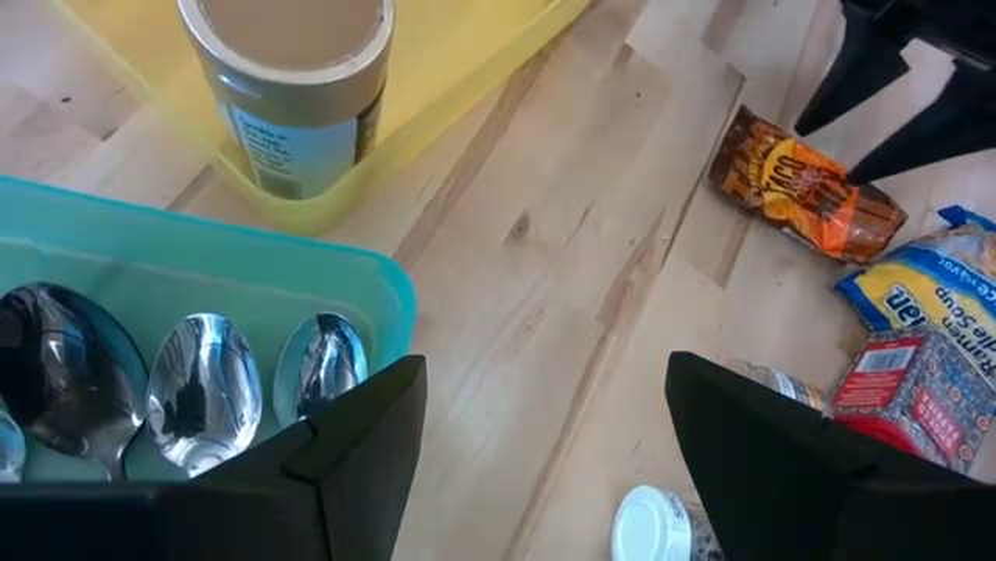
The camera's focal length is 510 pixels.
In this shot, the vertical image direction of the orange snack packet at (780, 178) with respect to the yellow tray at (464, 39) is down.
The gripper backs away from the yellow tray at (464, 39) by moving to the right.
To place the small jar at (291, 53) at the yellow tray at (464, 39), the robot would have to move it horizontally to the right in the image.
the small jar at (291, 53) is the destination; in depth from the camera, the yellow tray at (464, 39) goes closer
